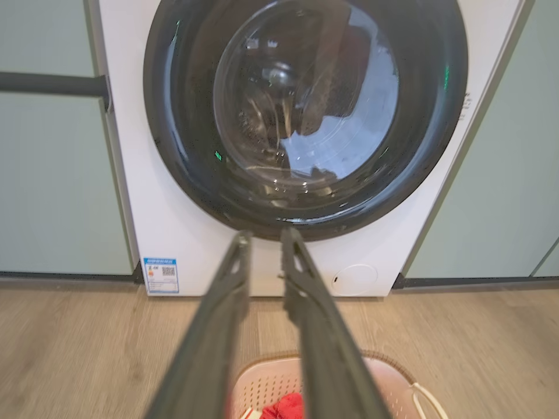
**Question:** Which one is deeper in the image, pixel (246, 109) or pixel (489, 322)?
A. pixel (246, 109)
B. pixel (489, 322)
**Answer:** B

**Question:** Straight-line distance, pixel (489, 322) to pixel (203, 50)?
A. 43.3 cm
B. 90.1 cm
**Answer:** B

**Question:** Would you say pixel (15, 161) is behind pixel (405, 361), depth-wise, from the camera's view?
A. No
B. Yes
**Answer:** A

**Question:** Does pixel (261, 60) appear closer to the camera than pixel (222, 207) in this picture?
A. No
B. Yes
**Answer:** B

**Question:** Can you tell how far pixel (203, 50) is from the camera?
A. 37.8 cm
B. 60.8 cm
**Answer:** A

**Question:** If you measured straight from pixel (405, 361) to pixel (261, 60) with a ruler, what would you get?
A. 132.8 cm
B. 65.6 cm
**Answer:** B

